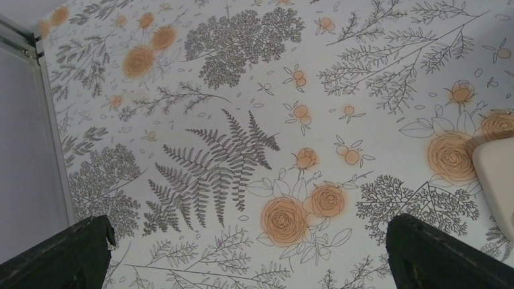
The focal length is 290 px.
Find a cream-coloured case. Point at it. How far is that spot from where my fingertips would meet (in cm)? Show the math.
Where the fingertips would meet: pixel (248, 231), depth ≈ 9.5 cm
Cream-coloured case: pixel (500, 156), depth ≈ 21.9 cm
Ahead = object depth - fingertip depth = 21.9 - 9.5 = 12.4 cm
Right of the fingertips ≈ 19.4 cm
Down from the fingertips ≈ -1.1 cm
Distance = √(ahead² + right² + down²) = √(12.4² + 19.4² + (-1.1)²) = 23.1 cm
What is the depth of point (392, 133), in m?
0.247
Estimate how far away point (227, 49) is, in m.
0.312
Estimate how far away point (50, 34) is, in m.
0.392
